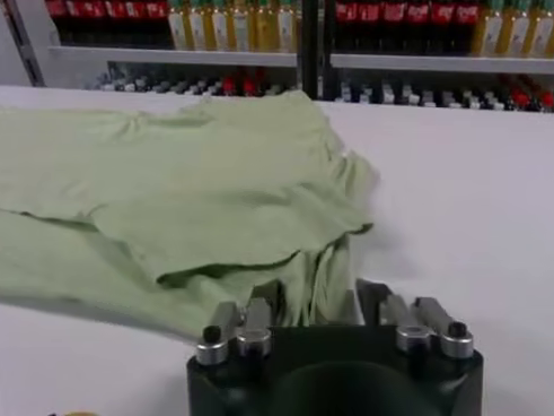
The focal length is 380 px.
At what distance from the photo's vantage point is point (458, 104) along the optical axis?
1156 millimetres

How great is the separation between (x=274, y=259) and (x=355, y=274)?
5.7 cm

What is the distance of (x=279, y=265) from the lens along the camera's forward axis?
258 mm

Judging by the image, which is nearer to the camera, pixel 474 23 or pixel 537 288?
pixel 537 288

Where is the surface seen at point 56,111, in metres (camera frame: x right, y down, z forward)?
(-0.302, -0.133, 0.546)

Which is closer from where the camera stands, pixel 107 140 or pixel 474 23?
pixel 107 140

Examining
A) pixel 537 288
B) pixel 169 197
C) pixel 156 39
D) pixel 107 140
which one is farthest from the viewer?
pixel 156 39

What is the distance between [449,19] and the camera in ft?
3.489

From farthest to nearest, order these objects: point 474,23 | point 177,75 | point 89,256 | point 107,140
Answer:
point 177,75 > point 474,23 > point 107,140 > point 89,256

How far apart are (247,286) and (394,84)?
1252mm

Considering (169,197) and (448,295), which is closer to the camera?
(448,295)

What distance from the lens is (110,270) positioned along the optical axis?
0.267 metres

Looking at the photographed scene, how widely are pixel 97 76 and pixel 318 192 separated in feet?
5.245

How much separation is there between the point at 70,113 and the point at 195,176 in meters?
0.274

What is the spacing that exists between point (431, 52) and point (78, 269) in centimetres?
117.2

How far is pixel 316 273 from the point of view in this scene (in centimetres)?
25.0

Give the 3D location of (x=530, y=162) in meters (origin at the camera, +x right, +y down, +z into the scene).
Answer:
(0.272, -0.049, 0.374)

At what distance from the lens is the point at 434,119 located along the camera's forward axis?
0.483 m

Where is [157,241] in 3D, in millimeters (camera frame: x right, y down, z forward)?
(-87, 24, 283)

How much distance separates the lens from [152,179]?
0.375 metres

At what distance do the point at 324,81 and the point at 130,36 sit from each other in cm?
68.6

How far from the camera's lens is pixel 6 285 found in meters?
0.260

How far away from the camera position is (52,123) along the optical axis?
51.0 centimetres
